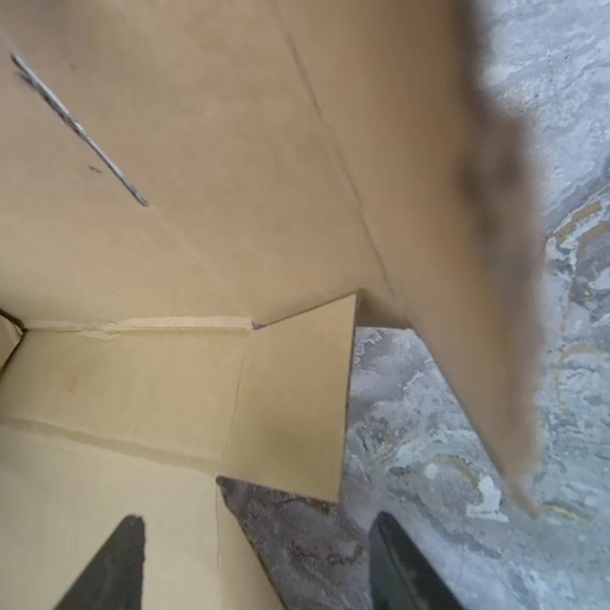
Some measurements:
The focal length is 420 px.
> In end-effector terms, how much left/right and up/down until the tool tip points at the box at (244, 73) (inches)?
In the wrist camera view, aligning the jaws with the box at (244, 73) takes a move of 0 in left and 3 in up.
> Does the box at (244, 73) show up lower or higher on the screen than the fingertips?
In the camera image, the box at (244, 73) appears higher than the fingertips.
